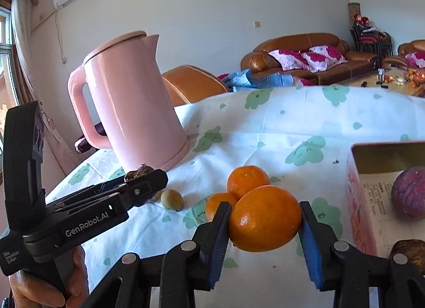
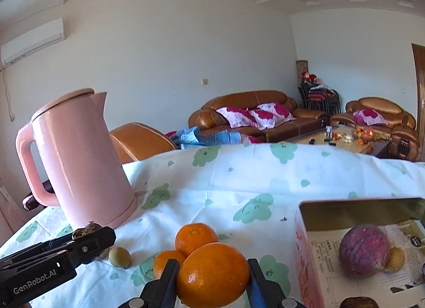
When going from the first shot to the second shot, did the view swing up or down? Up.
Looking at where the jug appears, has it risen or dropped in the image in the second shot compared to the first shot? Dropped.
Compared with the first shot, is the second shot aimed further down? No.
